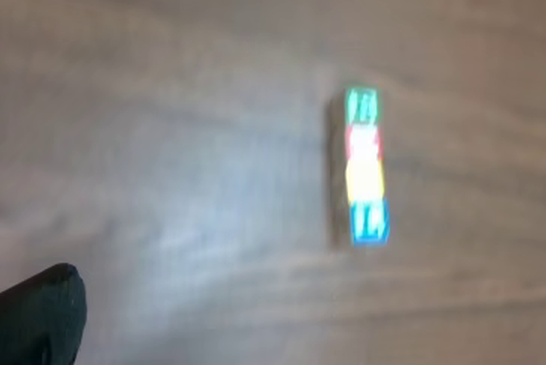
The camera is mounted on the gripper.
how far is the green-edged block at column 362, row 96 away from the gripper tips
31.5 cm
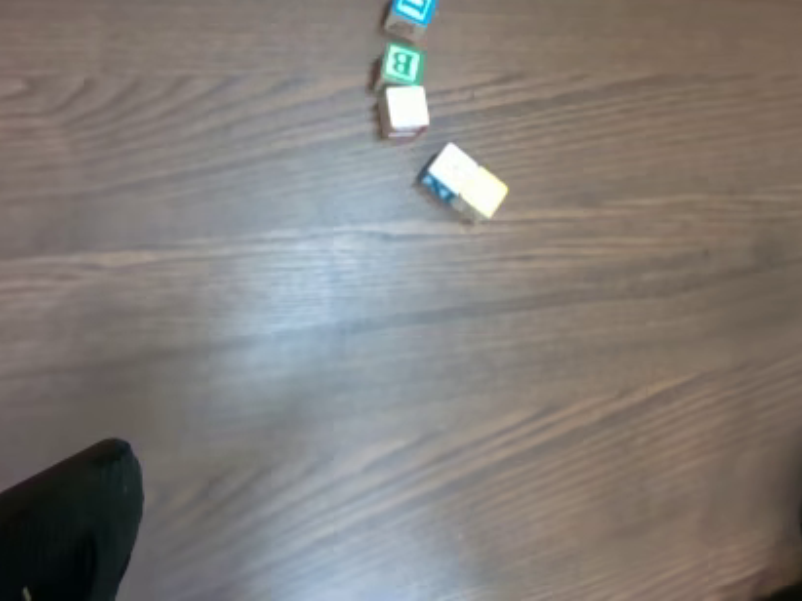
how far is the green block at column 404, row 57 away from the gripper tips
43.2 cm
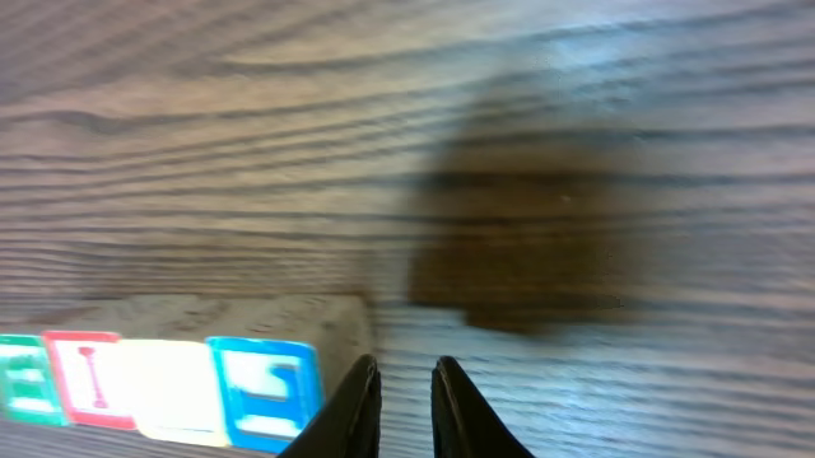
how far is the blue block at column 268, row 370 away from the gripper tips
3.1 cm
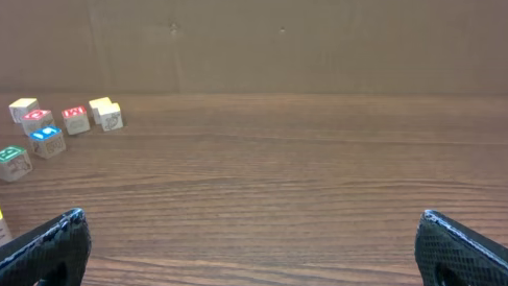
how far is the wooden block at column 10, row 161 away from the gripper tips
42.0 cm
